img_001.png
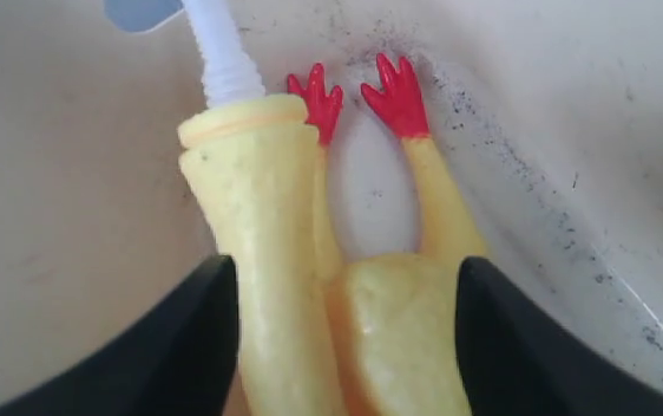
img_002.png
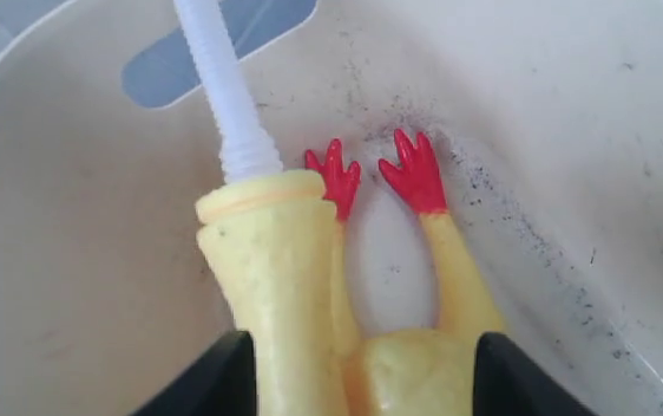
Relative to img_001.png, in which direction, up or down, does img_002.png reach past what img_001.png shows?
up

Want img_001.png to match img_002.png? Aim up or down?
up

